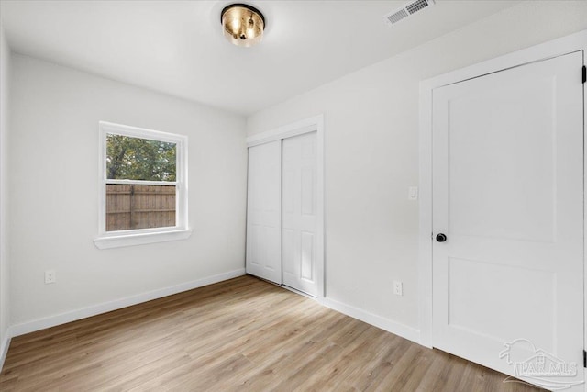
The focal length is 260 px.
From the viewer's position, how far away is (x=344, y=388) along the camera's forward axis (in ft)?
5.58

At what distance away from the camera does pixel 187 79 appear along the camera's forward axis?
9.32 ft

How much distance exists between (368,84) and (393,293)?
79.6 inches

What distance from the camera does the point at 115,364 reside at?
6.39ft

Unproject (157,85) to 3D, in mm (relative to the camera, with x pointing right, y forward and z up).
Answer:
(-1579, 3014, 1276)

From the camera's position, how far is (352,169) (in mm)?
2709

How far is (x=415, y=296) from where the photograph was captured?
2.23m

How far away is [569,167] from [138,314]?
12.5ft

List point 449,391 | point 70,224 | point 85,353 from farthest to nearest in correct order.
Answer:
point 70,224 > point 85,353 > point 449,391

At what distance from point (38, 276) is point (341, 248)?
295 cm

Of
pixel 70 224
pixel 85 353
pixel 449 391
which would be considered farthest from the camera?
pixel 70 224

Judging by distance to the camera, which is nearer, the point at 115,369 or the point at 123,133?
the point at 115,369

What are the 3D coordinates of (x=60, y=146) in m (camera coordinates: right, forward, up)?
(-2.29, 2.55, 0.49)

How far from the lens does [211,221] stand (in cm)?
373

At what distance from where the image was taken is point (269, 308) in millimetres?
2875

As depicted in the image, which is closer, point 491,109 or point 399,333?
point 491,109

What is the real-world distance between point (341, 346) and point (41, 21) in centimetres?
341

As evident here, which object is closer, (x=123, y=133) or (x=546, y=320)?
(x=546, y=320)

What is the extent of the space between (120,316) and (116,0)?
2.81 metres

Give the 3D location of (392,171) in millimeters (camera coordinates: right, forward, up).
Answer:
(909, 2396, 228)

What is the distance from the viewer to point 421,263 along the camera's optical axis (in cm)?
218

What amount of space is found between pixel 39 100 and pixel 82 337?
7.29 ft

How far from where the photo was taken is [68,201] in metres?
2.60
